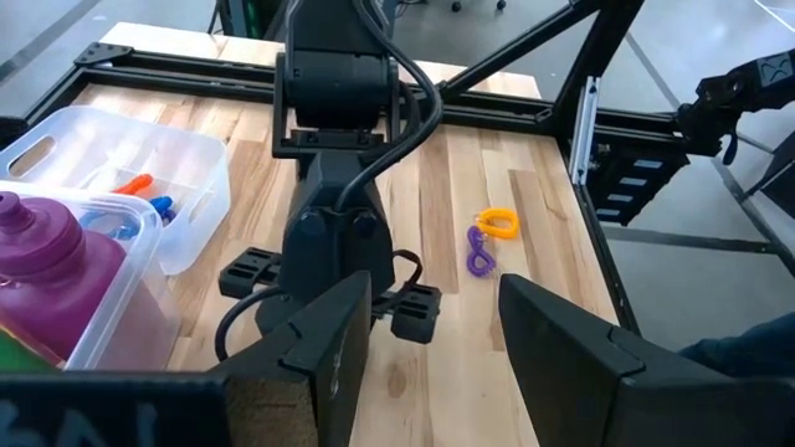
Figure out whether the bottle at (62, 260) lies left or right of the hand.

Left

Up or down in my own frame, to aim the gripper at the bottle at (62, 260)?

Down

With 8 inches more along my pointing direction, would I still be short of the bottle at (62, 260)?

Nope

